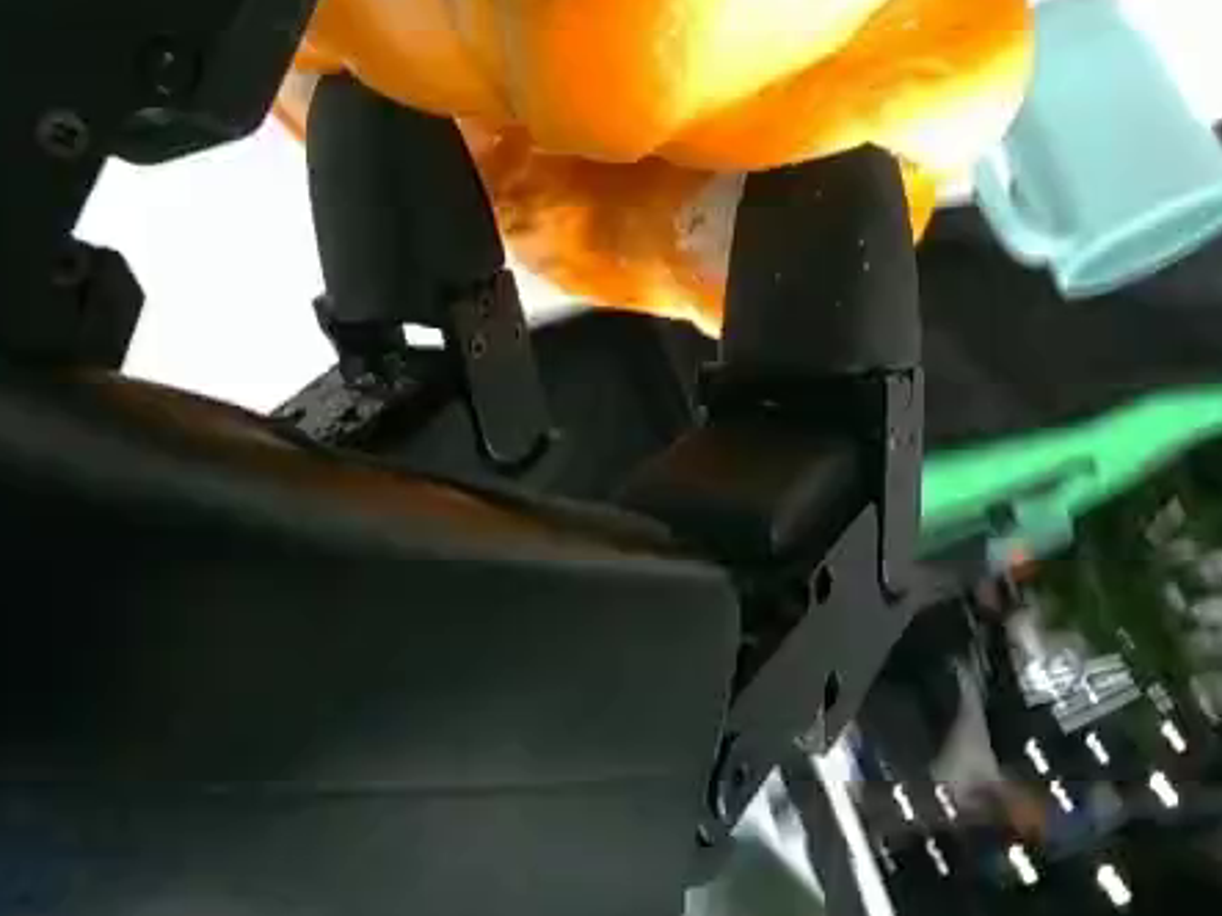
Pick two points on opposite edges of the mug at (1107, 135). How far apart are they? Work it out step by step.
True span: about 8.6 cm
Edges: (989, 222), (1173, 87)
Span in pixels = sqrt((1173 - 989)^2 + (222 - 87)^2) = 228 px
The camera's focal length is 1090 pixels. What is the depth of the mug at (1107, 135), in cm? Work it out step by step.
Distance = focal length * true span / span in pixels = 1090 * 8.6 / 228 = 41.1 cm
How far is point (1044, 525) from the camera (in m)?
1.39
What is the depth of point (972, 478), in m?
0.87
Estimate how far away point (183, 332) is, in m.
0.36
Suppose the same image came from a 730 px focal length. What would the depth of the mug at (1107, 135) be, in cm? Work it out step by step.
Distance = focal length * true span / span in pixels = 730 * 8.6 / 228 = 27.5 cm
